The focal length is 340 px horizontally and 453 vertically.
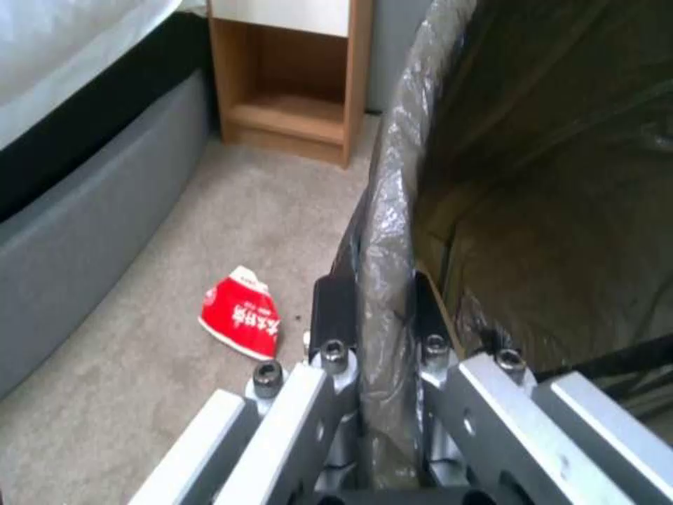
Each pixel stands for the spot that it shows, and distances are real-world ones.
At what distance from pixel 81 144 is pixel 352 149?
2.309 ft

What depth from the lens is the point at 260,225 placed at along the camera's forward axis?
85.2 centimetres

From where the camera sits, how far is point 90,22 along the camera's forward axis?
546 mm

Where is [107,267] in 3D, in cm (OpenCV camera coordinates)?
(-45.3, 1.8, 68.4)

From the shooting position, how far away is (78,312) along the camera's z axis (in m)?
0.64

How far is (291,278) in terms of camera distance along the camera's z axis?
2.459ft

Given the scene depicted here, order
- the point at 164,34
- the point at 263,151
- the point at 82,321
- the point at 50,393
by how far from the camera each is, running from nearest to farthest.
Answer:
the point at 50,393 < the point at 82,321 < the point at 164,34 < the point at 263,151

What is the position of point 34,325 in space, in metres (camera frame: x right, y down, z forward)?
(-0.493, 0.087, 0.562)

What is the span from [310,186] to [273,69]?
500mm

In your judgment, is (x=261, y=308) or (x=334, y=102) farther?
(x=334, y=102)

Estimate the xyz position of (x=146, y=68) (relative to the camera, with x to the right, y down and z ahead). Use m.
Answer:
(-0.396, -0.297, 0.718)

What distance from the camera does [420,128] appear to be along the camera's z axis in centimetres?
11.5

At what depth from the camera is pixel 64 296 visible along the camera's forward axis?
600 mm

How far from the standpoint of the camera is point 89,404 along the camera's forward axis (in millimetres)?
556

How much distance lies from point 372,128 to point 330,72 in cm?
21.3

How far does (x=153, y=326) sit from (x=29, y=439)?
0.21 meters

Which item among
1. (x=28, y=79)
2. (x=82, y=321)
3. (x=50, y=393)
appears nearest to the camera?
(x=28, y=79)

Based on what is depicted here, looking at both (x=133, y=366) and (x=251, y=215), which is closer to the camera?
(x=133, y=366)

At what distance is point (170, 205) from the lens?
85.2 cm

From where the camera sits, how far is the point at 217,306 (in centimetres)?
64.0

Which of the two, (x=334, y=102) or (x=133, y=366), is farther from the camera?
(x=334, y=102)

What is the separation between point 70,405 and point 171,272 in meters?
0.26

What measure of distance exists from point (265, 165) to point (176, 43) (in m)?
0.32
